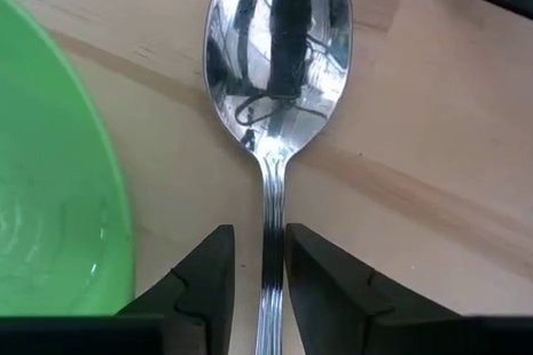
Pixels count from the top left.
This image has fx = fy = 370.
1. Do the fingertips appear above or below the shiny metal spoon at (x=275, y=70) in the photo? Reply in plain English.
The fingertips appear below the shiny metal spoon at (x=275, y=70) in the photo.
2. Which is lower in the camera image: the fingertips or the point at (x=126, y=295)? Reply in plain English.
The point at (x=126, y=295) is lower in the camera image.
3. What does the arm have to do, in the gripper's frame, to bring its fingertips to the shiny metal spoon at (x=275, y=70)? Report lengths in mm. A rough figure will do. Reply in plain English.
The shiny metal spoon at (x=275, y=70) is 2mm right, 48mm up and 5mm forward.
